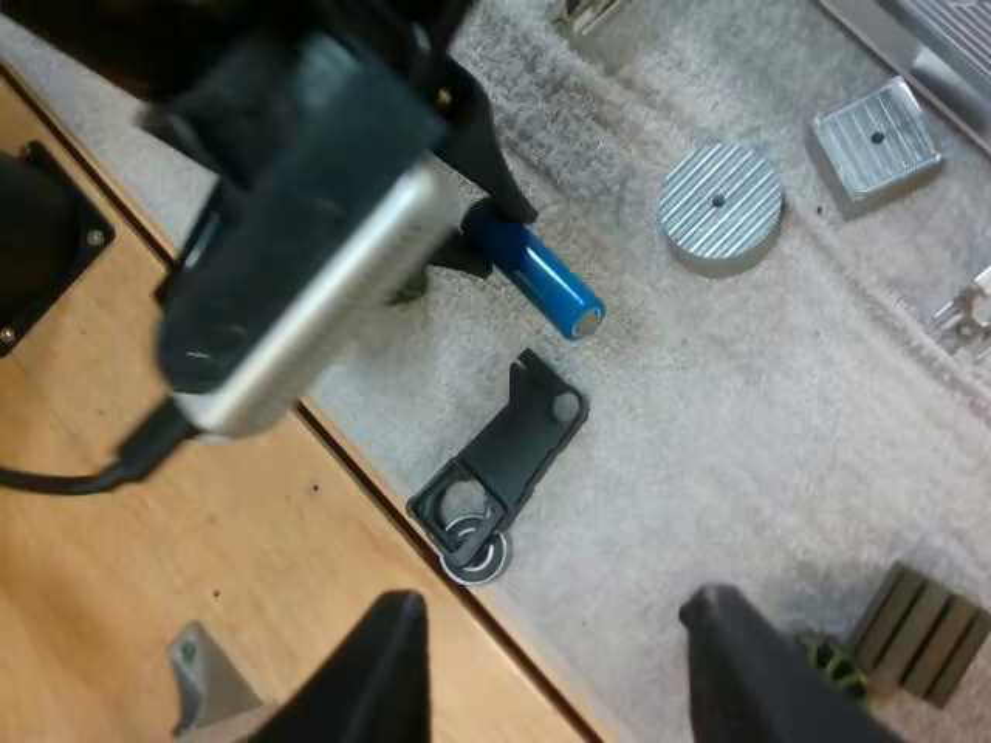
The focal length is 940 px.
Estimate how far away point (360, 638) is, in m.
0.099
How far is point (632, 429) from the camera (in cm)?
41.2
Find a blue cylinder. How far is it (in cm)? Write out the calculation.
Location: (562, 297)
Endpoints: (470, 209), (595, 328)
Span in pixels = sqrt((595 - 470)**2 + (328 - 209)**2) = 173 px
Actual span ~ 6.2 cm
Depth = focal length * actual span / span in pixels = 940 * 6.2 / 173 = 33.7 cm
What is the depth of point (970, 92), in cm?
35.4
